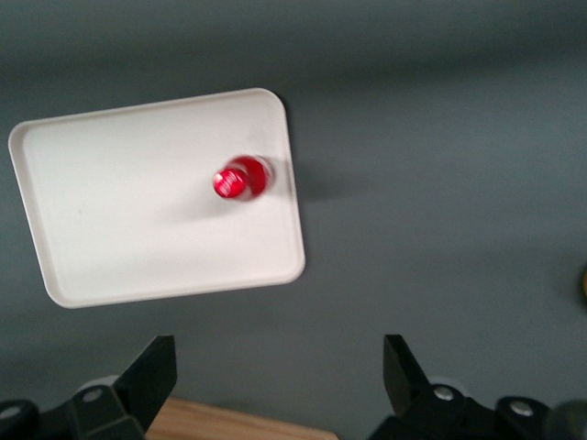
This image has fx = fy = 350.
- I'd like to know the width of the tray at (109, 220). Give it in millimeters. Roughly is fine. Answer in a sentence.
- I'd put it at 268mm.
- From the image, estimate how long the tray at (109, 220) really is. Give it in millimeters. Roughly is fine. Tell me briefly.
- Somewhere around 380mm.
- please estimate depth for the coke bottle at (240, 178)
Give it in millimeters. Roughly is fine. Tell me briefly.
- 308mm.
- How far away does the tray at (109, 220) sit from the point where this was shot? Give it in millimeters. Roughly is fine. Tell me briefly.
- About 493mm.
